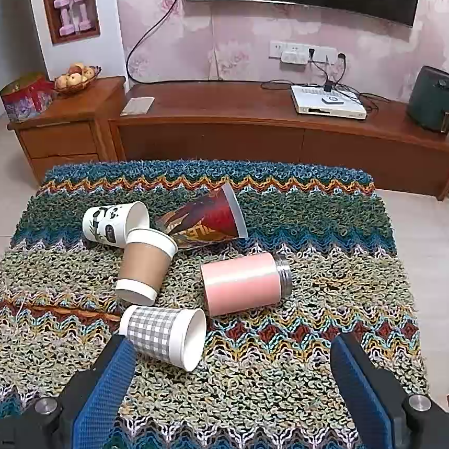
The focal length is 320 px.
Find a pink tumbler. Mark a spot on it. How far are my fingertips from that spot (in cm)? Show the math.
Where the fingertips would meet: at (236, 342), depth ≈ 12.9 cm
Pink tumbler: at (241, 283), depth ≈ 37.2 cm
Forward = object depth − fingertip depth = 37.2 − 12.9 = 24.3 cm
Right of the fingertips ≈ 0.8 cm
Down from the fingertips ≈ -0.2 cm
Straight-line distance = √(forward² + right² + down²) = √(24.3² + 0.8² + (-0.2)²) = 24.3 cm
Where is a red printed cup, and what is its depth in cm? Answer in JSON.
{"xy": [205, 218], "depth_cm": 42.5}
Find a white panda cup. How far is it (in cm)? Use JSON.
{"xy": [115, 222], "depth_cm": 42.7}
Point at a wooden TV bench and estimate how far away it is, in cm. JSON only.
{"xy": [280, 130], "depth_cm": 130.1}
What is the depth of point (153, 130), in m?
1.34
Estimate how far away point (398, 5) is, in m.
1.02
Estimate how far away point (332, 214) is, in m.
0.52
